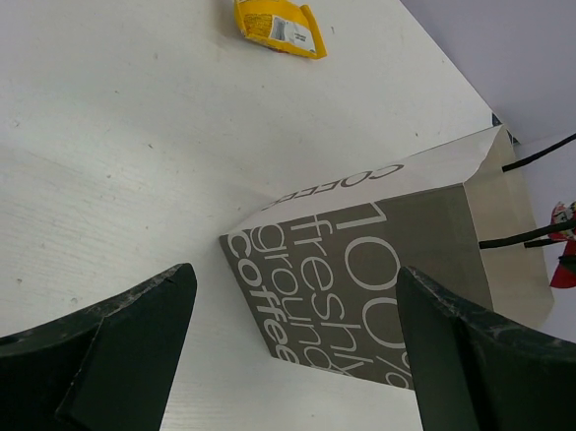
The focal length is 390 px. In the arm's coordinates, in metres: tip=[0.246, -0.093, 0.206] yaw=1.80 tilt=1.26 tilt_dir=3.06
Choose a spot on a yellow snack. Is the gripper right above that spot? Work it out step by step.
Yellow snack: at (281, 25)
Spot straight below the gripper: (121, 298)
Offset right in the image ≈ 0.109 m
Offset up in the image ≈ 0.281 m
Image right, in the arm's axes = (cos(yaw), sin(yaw)) = (cos(1.80), sin(1.80)) = (-0.227, 0.974)
Image up, in the arm's axes = (-sin(yaw), cos(yaw)) = (-0.974, -0.227)
Move = offset right · image right + offset up · image up = 0.109 · (-0.227, 0.974) + 0.281 · (-0.974, -0.227) = (-0.298, 0.042) m
Goal = tip + move = (0.246, -0.093) + (-0.298, 0.042) = (-0.052, -0.051) m
Length of the move = √((-0.298)² + 0.042²) = 0.301 m
Lined up (within 0.02 m)? 0.301 ≥ 0.02, so no
